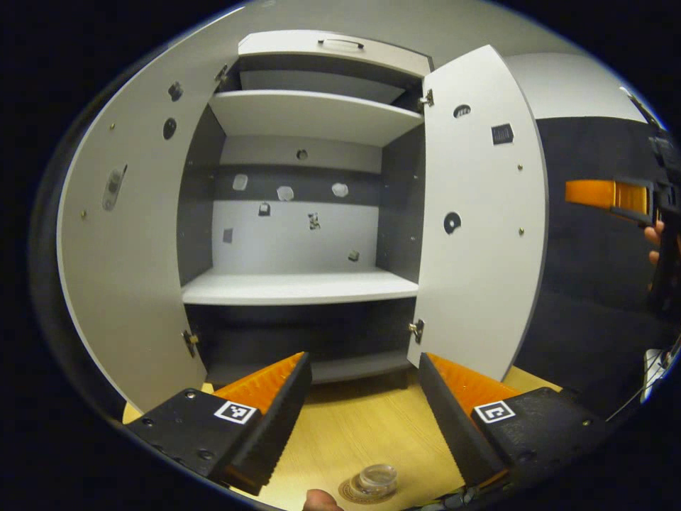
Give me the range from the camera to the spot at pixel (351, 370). about 14.7 inches
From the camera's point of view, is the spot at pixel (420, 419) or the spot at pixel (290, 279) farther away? the spot at pixel (290, 279)
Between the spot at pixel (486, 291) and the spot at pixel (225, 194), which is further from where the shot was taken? the spot at pixel (225, 194)
